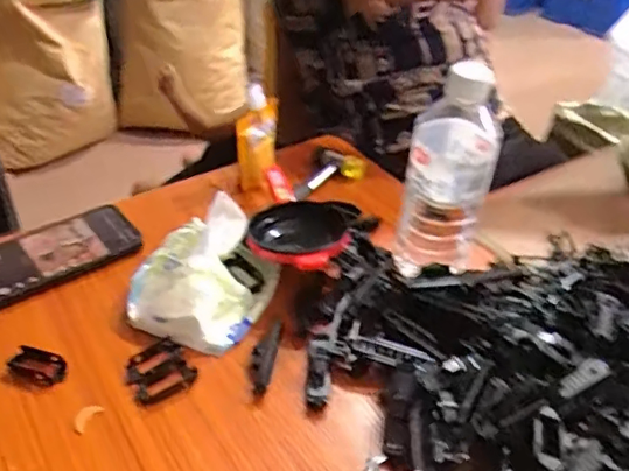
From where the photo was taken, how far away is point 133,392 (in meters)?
0.52

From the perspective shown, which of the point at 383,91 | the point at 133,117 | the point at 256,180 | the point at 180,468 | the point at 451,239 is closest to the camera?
the point at 180,468

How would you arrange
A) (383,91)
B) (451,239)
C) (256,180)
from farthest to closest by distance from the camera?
(383,91) > (256,180) > (451,239)

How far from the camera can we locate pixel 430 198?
1.818 feet

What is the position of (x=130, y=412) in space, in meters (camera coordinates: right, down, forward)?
(-0.144, 0.138, 0.506)

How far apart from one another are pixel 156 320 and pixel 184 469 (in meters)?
0.14

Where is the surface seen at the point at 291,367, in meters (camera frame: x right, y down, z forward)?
(-0.019, 0.110, 0.542)

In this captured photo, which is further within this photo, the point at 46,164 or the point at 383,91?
the point at 46,164

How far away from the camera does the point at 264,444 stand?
19.09 inches

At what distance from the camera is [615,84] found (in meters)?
1.24

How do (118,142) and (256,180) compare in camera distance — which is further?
(118,142)

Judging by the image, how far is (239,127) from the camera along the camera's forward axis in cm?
70.3

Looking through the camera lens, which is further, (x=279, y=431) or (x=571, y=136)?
(x=571, y=136)

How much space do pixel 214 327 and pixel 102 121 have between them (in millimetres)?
1672

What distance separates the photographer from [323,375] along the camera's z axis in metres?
0.53

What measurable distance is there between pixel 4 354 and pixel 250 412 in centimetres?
22.0

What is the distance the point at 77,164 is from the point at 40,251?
5.349 feet

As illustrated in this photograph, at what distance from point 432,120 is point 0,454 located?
1.413 ft

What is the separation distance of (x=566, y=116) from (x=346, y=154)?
0.53 m

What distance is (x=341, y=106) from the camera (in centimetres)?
98.7

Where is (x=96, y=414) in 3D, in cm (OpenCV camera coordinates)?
(-17.0, 13.9, 50.2)

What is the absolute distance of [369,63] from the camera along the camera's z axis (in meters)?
0.95

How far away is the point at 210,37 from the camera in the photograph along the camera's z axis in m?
2.09
